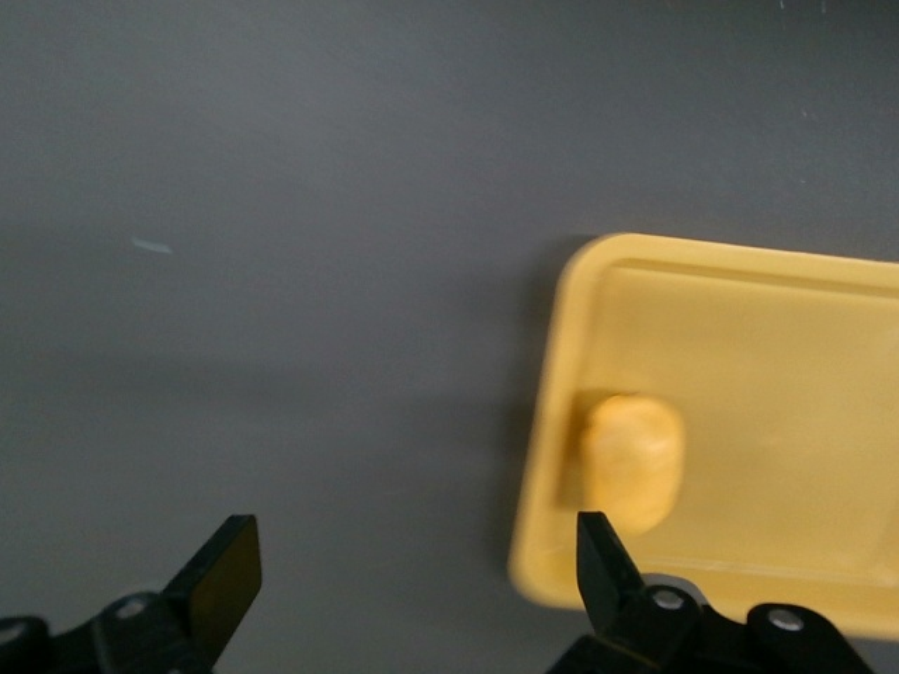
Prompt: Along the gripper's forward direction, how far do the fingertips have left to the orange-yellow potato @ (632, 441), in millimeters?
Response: 157 mm

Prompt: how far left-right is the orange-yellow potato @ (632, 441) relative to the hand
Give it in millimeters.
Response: right 116 mm

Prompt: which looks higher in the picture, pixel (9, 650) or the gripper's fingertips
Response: the gripper's fingertips

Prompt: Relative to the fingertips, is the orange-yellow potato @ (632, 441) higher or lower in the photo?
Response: higher

